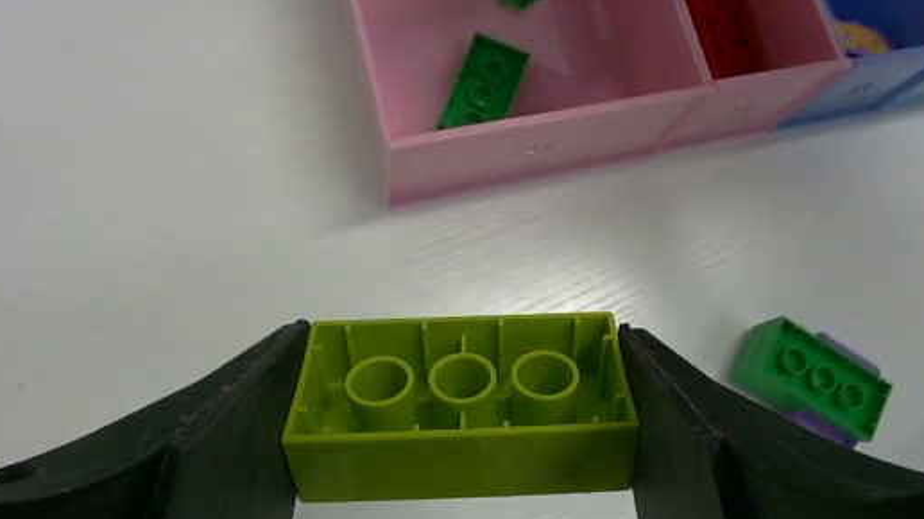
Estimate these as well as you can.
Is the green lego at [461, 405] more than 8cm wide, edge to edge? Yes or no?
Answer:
No
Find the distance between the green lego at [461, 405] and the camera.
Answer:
Roughly 12.9cm
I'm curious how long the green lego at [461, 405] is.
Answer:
Roughly 6.3cm
